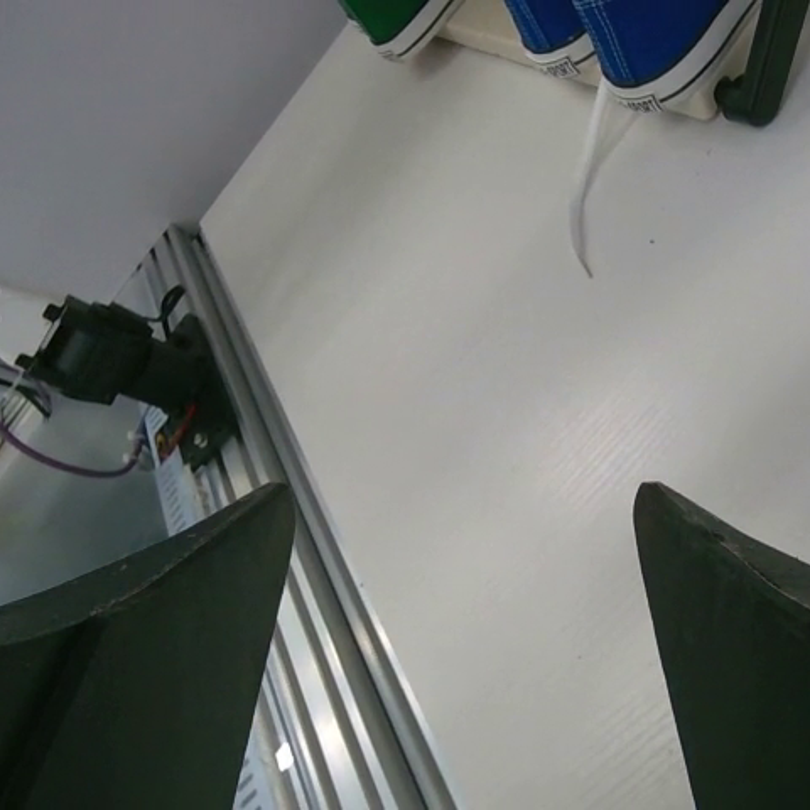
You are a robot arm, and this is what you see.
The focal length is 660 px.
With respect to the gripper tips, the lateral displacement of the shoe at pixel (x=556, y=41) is 55 mm right.
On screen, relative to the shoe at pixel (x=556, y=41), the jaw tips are lower.
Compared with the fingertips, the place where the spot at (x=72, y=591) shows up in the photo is lower.
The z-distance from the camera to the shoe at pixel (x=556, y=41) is 425 mm.
